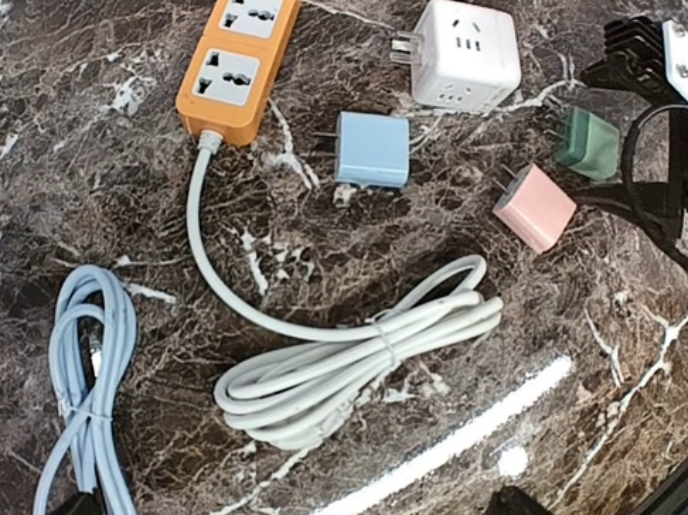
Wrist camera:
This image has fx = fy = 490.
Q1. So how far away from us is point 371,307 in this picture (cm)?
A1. 30.0 centimeters

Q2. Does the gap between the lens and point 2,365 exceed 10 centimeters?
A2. Yes

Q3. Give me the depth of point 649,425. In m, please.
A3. 0.325 meters

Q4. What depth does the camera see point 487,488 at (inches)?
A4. 11.8 inches

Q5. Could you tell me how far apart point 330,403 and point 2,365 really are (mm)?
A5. 215 millimeters

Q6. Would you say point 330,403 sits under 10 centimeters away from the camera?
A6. No

